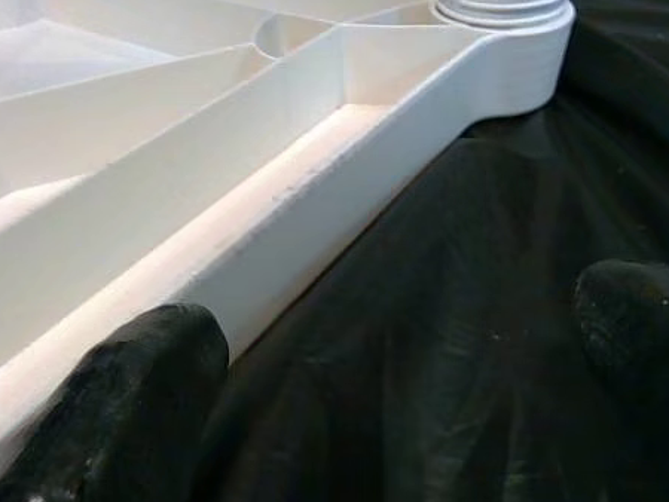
estimated depth of the surface at (214, 210) = 17.6 centimeters
camera proximity the surface at (205, 274) vs the surface at (289, 21) = The surface at (205, 274)
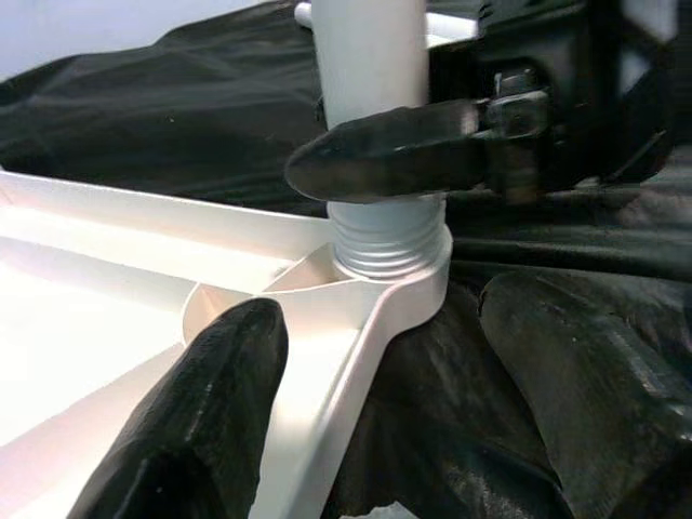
estimated depth of the surface at (487, 442) = 14.6 centimeters
camera proximity the surface at (147, 142) vs the surface at (121, 314) = The surface at (121, 314)
